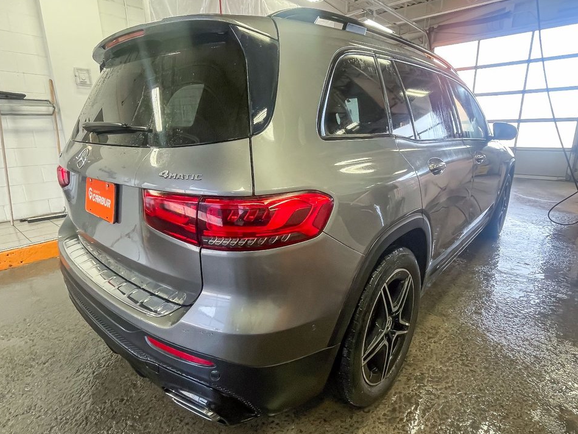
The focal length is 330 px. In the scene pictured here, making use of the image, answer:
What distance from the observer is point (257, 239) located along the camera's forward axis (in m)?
0.95

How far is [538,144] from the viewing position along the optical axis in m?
8.71

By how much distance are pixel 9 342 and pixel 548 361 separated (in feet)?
10.5

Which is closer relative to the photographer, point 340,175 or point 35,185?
point 340,175

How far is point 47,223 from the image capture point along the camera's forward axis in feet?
13.9

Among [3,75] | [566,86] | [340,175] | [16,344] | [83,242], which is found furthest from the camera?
[566,86]

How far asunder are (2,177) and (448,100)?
16.5 feet

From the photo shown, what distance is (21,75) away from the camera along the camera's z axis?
413 cm

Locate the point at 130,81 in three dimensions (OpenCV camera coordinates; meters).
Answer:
(-0.63, -0.54, 1.34)

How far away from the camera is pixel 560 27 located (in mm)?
7954

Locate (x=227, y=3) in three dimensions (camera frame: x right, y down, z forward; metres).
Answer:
(-0.92, -3.20, 5.02)

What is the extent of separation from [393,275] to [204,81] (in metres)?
1.07

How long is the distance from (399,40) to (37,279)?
3.41 meters

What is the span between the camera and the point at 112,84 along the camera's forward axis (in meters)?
1.44

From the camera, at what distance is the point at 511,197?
6150mm

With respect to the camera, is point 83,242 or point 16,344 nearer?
point 83,242

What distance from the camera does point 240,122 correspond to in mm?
1000

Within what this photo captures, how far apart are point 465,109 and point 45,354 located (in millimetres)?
3271

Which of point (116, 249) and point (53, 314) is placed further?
point (53, 314)

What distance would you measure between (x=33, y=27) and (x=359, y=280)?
16.9 ft

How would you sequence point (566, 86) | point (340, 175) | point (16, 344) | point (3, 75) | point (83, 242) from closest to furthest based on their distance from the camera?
point (340, 175), point (83, 242), point (16, 344), point (3, 75), point (566, 86)

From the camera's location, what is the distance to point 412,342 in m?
2.01

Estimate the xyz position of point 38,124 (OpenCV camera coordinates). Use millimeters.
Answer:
(-3207, -1179, 4321)
